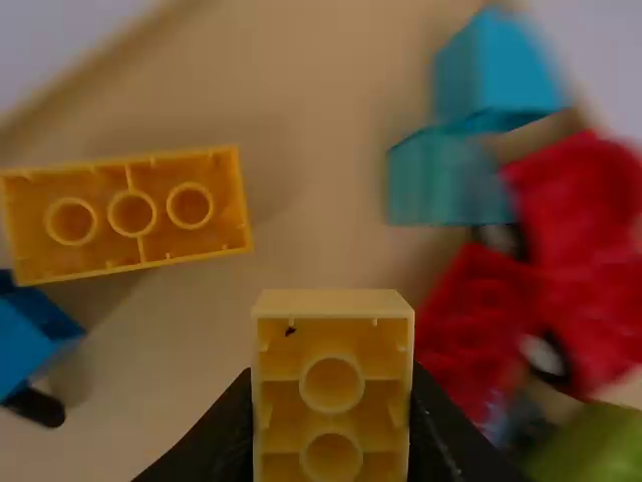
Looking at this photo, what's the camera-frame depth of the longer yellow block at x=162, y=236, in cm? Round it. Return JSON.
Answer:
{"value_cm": 12}
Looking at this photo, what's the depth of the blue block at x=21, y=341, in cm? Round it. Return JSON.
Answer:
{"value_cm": 11}
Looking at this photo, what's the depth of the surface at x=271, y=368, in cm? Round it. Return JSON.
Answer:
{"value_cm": 8}
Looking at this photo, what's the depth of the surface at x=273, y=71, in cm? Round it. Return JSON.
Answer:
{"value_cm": 15}
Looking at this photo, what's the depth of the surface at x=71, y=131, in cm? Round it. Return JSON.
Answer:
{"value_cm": 13}
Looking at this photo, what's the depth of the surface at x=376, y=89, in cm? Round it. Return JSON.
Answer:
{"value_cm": 16}
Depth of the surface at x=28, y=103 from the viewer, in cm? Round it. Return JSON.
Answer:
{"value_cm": 13}
